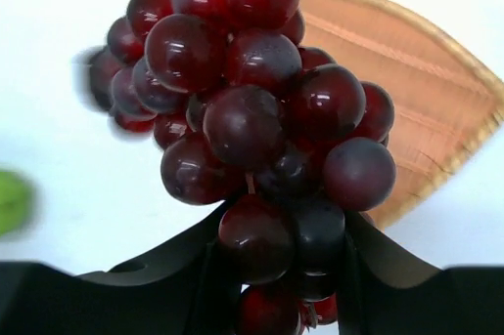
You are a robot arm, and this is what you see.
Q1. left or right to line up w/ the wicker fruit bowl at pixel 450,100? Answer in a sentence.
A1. To reach the wicker fruit bowl at pixel 450,100, the hand has to go right.

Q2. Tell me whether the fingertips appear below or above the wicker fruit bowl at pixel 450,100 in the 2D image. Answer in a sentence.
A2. In the 2D image, the fingertips are below the wicker fruit bowl at pixel 450,100.

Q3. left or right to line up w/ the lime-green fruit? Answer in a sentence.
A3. To reach the lime-green fruit, the hand has to go left.

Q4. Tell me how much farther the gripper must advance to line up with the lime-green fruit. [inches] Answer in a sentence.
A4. Counting only the direction the gripper points, the lime-green fruit is ahead of the jaw tips by 3.9 in.

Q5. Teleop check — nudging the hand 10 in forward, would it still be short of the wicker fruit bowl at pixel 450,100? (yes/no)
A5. no

